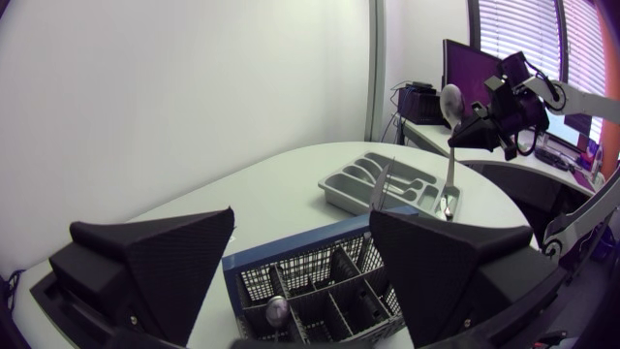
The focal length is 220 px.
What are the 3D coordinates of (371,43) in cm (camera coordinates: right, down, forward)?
(30.2, -49.1, 81.4)

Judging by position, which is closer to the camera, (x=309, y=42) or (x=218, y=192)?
(x=218, y=192)

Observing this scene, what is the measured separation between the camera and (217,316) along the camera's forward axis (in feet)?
0.914

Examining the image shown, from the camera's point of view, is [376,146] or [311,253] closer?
[311,253]

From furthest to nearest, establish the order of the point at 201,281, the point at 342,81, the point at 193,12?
1. the point at 342,81
2. the point at 193,12
3. the point at 201,281

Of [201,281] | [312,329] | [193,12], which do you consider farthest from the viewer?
[193,12]

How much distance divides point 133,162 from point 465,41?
94.66 inches

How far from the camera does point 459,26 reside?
1.337m

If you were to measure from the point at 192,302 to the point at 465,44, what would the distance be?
2298 mm

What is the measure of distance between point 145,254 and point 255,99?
2.468 ft

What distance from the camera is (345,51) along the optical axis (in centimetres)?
104.9

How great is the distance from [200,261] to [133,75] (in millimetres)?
587

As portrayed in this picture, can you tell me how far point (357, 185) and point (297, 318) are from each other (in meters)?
0.409

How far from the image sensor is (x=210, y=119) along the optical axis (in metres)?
0.644

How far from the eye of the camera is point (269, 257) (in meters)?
0.165

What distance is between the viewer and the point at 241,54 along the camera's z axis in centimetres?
65.0

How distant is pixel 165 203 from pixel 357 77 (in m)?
1.154

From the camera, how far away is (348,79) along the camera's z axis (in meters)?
1.130

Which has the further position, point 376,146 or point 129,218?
point 376,146

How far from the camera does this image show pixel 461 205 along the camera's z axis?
20.30 inches

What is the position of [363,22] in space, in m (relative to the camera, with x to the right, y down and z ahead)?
(0.377, -0.812, 1.102)

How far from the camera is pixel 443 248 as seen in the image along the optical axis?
4.8 cm

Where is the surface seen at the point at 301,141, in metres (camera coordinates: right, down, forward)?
(0.004, -0.077, 0.991)
